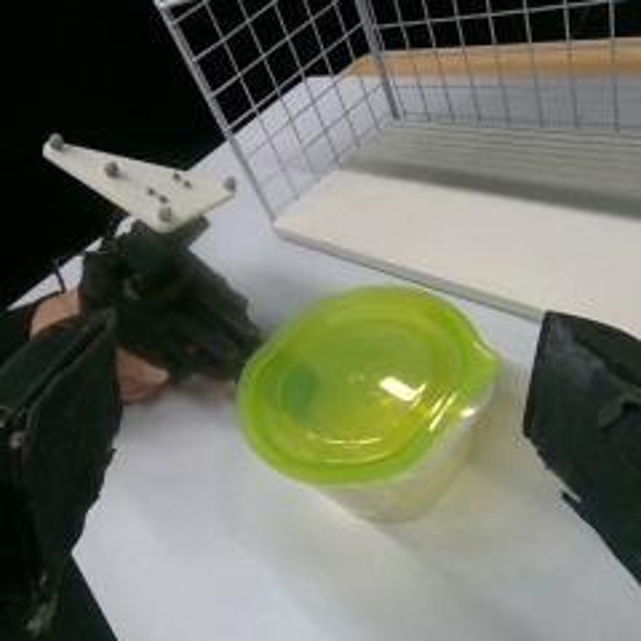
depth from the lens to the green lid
9.7 in from the camera.
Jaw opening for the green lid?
Close to 3.9 in.
